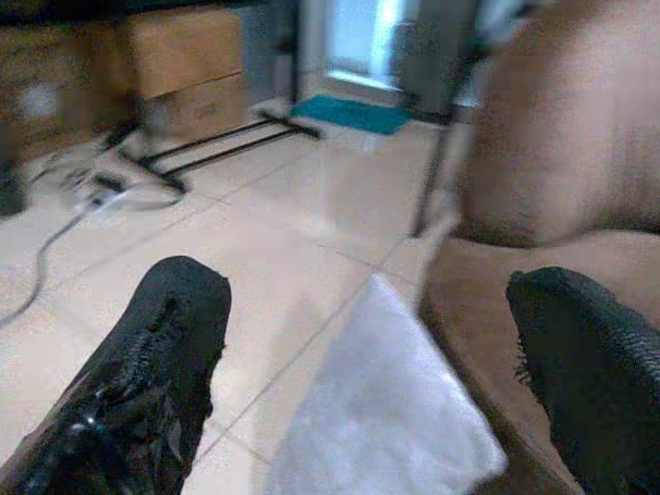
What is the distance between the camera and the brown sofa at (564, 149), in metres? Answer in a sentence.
The brown sofa at (564, 149) has a depth from the camera of 0.531 m.
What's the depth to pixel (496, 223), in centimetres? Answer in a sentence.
From the viewpoint of this photo, pixel (496, 223) is 57.4 cm away.
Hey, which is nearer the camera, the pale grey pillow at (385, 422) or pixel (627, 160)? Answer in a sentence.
Looking at the pale grey pillow at (385, 422) and pixel (627, 160), what sits nearer the lens is the pale grey pillow at (385, 422).
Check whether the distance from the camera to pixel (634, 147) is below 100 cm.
Yep.
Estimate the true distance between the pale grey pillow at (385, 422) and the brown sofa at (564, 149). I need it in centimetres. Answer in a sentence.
distance from the pale grey pillow at (385, 422) to the brown sofa at (564, 149) is roughly 38.3 cm
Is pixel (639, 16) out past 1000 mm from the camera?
Nope.
